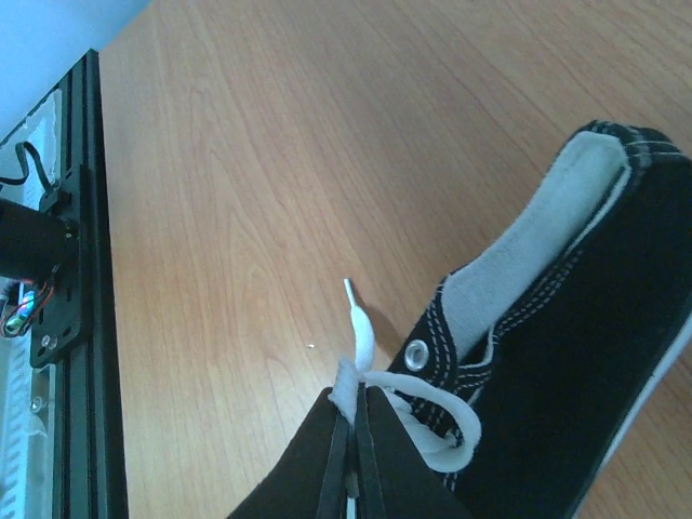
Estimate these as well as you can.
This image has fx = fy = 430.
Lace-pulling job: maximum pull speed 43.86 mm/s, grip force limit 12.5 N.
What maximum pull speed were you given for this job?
The maximum pull speed is 43.86 mm/s.
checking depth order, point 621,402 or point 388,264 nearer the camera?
Point 621,402.
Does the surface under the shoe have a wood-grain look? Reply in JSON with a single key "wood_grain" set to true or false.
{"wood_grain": true}
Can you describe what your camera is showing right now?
My dark gripper is holding a white lace of a black shoe with white stitching, on a wood-grain surface with a dark metal rail and some wiring at the left.
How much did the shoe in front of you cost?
I can't tell the shoe's price from this picture.
